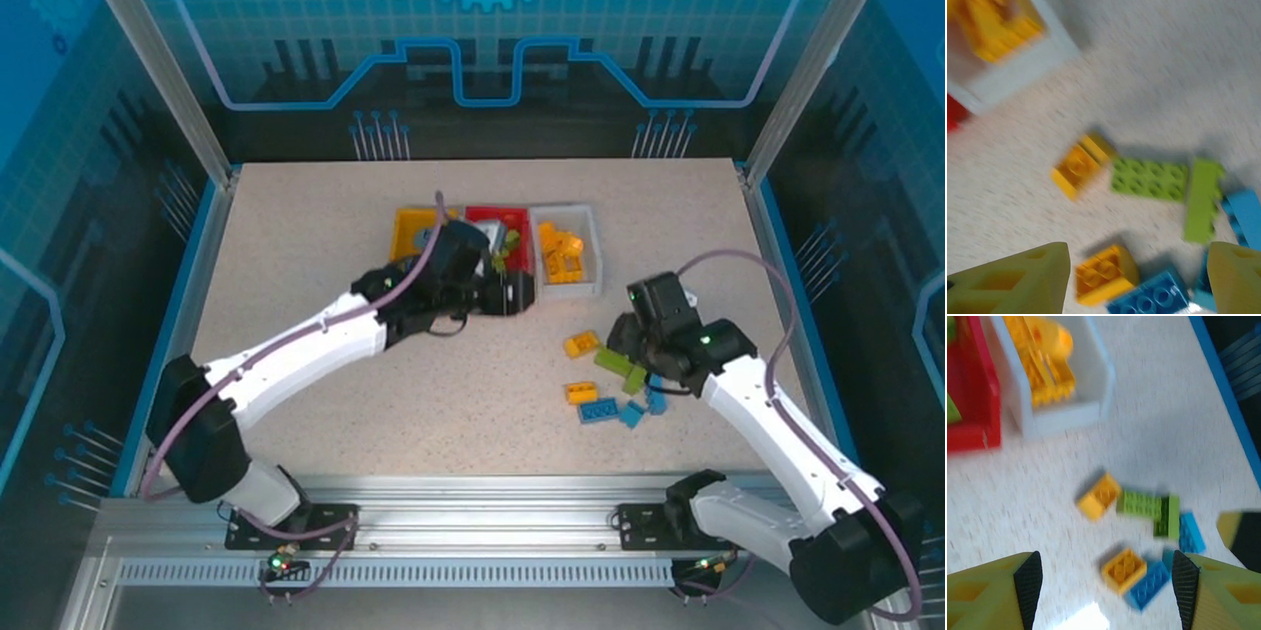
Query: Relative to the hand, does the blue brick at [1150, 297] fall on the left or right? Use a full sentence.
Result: The blue brick at [1150, 297] is positioned to the gripper's right.
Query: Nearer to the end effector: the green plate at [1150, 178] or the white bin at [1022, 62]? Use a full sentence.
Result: Of the white bin at [1022, 62] and the green plate at [1150, 178], the one closer to the gripper's fingertips is the green plate.
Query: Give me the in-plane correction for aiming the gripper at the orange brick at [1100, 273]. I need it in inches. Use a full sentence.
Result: The lateral and vertical move bringing the gripper in line with the orange brick at [1100, 273] is 1.2 in to the left and 4.2 in down.
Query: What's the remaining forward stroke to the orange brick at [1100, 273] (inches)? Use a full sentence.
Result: For the fingertips to be even with the orange brick at [1100, 273], the arm must advance 3.2 in.
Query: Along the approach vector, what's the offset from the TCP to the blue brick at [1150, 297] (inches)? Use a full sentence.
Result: To be level with the blue brick at [1150, 297], the gripper must still advance 2.6 in.
